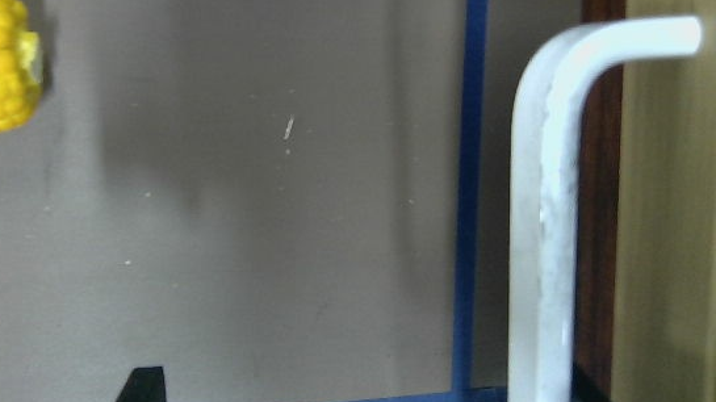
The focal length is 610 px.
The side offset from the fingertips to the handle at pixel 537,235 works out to 1.6 inches to the right.
